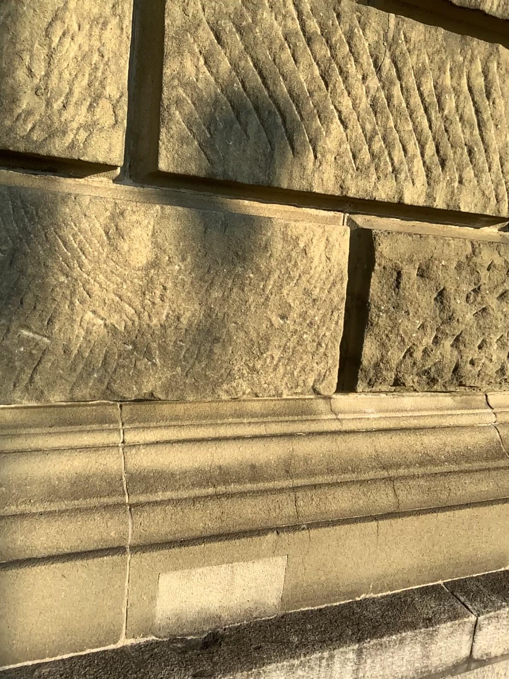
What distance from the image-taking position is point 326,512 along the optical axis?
142 cm

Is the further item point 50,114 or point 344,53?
point 344,53

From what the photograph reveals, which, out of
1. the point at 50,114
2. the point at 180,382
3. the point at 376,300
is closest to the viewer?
the point at 50,114

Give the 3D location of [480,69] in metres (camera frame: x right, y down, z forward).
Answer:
(0.60, -0.69, 1.49)

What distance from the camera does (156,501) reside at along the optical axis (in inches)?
49.9

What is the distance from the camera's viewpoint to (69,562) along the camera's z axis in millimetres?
1172

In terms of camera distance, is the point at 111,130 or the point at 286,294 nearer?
the point at 111,130

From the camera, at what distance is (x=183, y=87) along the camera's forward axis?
1190 mm

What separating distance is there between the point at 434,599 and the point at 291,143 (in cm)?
124

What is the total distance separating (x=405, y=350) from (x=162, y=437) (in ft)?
2.32

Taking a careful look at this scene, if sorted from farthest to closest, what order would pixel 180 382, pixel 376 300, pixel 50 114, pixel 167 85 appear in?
pixel 376 300 > pixel 180 382 > pixel 167 85 > pixel 50 114

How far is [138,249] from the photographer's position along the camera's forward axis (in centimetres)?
123

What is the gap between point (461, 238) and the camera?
1552 mm

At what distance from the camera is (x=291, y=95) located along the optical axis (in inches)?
50.5

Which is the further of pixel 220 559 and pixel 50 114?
pixel 220 559

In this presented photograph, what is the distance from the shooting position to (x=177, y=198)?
1271 millimetres

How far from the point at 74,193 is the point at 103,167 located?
0.10 m

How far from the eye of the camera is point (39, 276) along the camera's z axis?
115 cm

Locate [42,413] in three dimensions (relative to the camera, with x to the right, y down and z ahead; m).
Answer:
(-0.48, 0.18, 1.28)

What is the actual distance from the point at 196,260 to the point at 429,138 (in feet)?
2.27

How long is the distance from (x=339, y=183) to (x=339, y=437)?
2.23 ft

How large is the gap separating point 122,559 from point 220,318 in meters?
0.57

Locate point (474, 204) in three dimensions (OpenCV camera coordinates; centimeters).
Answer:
(61, -35, 156)
